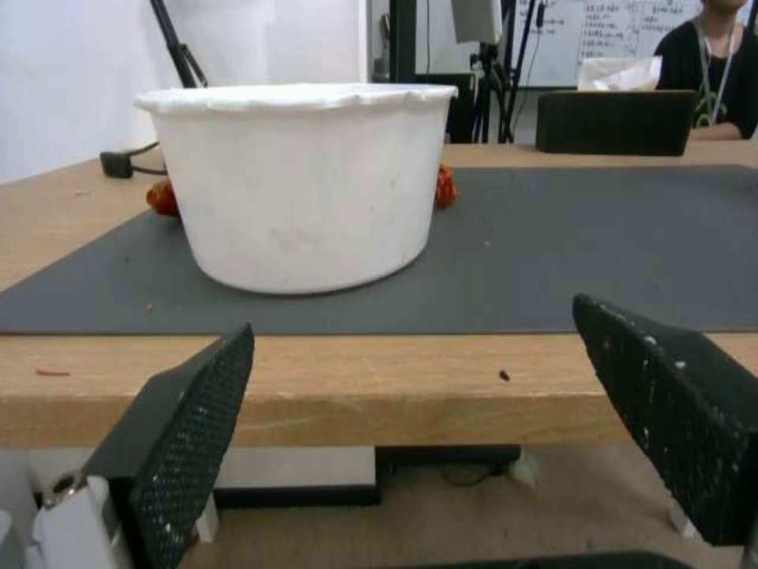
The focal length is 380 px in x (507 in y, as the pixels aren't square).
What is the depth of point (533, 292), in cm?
24.7
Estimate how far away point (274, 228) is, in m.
0.224
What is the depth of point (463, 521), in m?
1.015
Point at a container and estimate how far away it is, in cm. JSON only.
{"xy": [304, 182], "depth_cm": 21.1}
